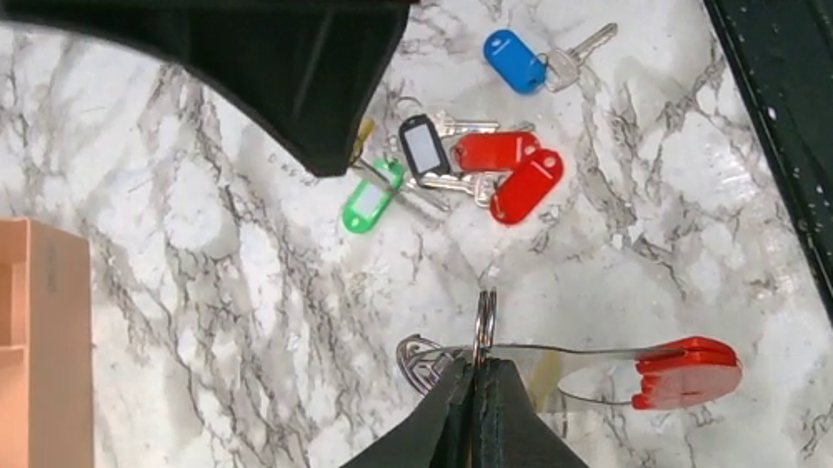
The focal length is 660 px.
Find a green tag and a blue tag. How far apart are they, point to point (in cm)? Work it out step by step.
Green tag: pixel (364, 209), depth ~ 37.8 cm
Blue tag: pixel (508, 55), depth ~ 37.6 cm
Gap across the image ~ 12.2 cm
Depth gap = 37.8 - 37.6 = 0.2 cm
Distance = sqrt(gap across the image**2 + depth gap**2) = sqrt(12.2**2 + 0.2**2) = 12.2 cm
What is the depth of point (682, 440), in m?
0.30
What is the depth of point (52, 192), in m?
0.45
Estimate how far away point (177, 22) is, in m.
0.16
